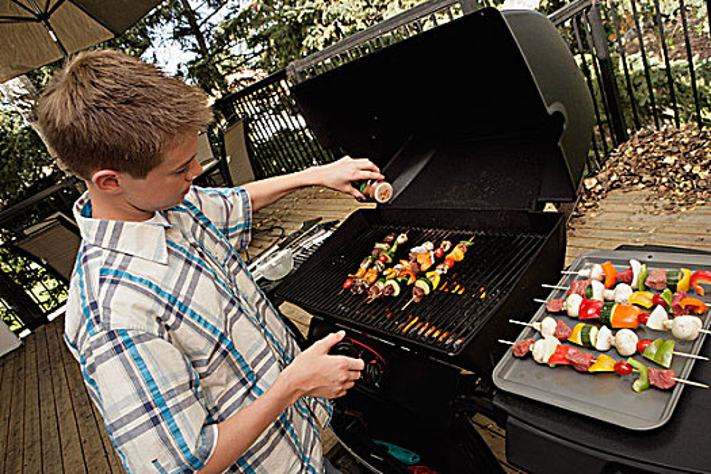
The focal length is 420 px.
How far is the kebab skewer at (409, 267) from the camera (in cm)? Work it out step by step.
Opposite edges: (369, 302), (448, 240)
Actual span ~ 37.5 cm
Span in the image = sqrt((448 - 369)**2 + (302 - 240)**2) = 100 px
Depth = focal length * actual span / span in the image = 420 * 37.5 / 100 = 157.5 cm
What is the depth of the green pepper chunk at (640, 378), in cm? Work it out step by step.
Opposite edges: (632, 358), (639, 392)
Actual span ~ 7.5 cm
Span in the image = sqrt((639 - 632)**2 + (392 - 358)**2) = 35 px
Depth = focal length * actual span / span in the image = 420 * 7.5 / 35 = 90.0 cm
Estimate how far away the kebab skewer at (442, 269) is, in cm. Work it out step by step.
Opposite edges: (403, 305), (473, 243)
Actual span ~ 33.7 cm
Span in the image = sqrt((473 - 403)**2 + (305 - 243)**2) = 94 px
Depth = focal length * actual span / span in the image = 420 * 33.7 / 94 = 150.6 cm
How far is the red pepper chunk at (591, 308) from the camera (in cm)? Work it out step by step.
Opposite edges: (578, 309), (602, 308)
Actual span ~ 6.2 cm
Span in the image = sqrt((602 - 578)**2 + (309 - 308)**2) = 24 px
Depth = focal length * actual span / span in the image = 420 * 6.2 / 24 = 108.5 cm
